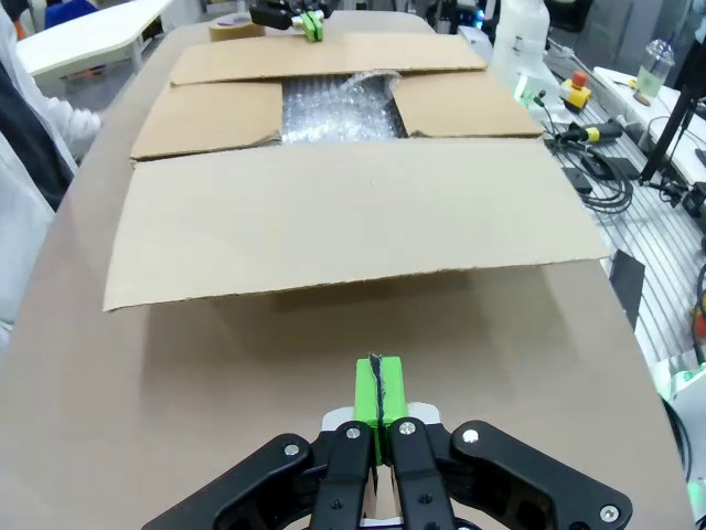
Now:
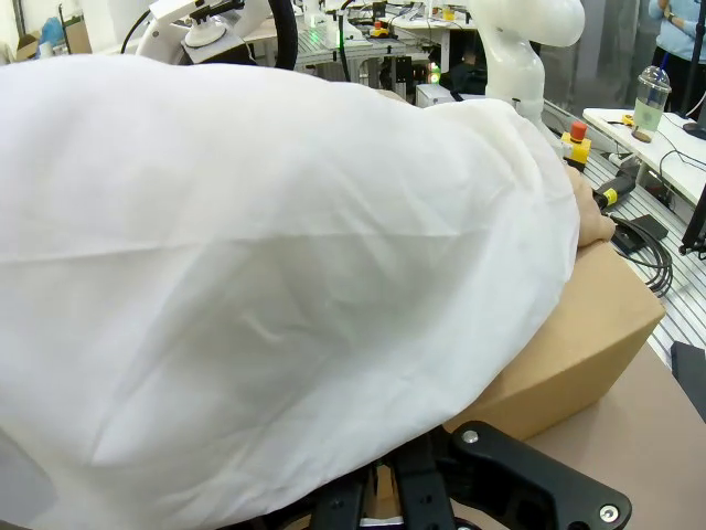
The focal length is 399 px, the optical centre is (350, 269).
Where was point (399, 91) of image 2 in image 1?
[441, 29]
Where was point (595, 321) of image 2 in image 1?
[486, 127]
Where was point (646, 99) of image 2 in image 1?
[650, 68]
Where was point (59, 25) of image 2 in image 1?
out of view
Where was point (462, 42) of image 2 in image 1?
out of view
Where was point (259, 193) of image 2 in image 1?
out of view
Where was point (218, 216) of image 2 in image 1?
out of view
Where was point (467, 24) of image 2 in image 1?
out of view
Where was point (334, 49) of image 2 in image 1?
out of view
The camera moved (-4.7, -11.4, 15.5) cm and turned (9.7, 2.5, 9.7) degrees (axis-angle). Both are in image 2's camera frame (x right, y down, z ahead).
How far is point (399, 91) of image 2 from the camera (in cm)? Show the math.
Match in image 1: (441, 29)
Lens distortion: too large to triangulate
Depth by eye ≈ 217.5 cm
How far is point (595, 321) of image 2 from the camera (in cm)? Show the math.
Match in image 1: (486, 127)
Lens distortion: too large to triangulate
Depth by eye ≈ 18.9 cm
